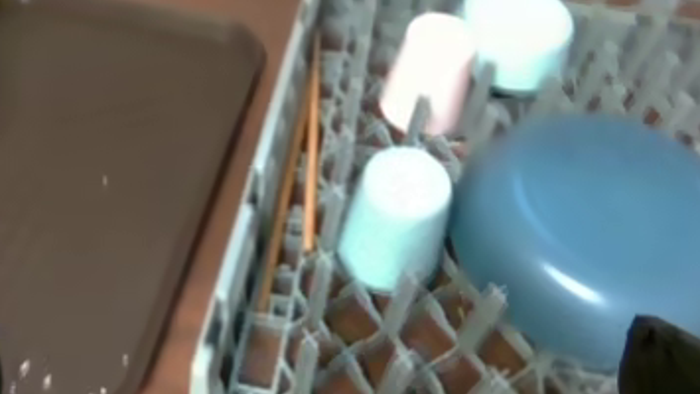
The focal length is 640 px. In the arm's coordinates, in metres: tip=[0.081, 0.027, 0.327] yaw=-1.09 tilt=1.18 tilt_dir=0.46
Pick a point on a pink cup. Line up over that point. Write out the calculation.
Pink cup: at (430, 71)
Where the gripper would land: below the picture
Error right in the picture ≈ 0.118 m
Error up in the picture ≈ 0.350 m
Picture right, in the arm's axes = (cos(yaw), sin(yaw)) = (cos(-1.09), sin(-1.09)) = (0.462, -0.887)
Picture up, in the arm's axes = (-sin(yaw), cos(yaw)) = (0.887, 0.462)
Move = error right × picture right + error up × picture up = 0.118 × (0.462, -0.887) + 0.350 × (0.887, 0.462) = (0.365, 0.057) m
Goal = tip + move = (0.081, 0.027) + (0.365, 0.057) = (0.446, 0.084) m
Length of the move = √(0.365² + 0.057²) = 0.369 m
Already lined up (within 0.02 m)? 0.369 ≥ 0.02, so no
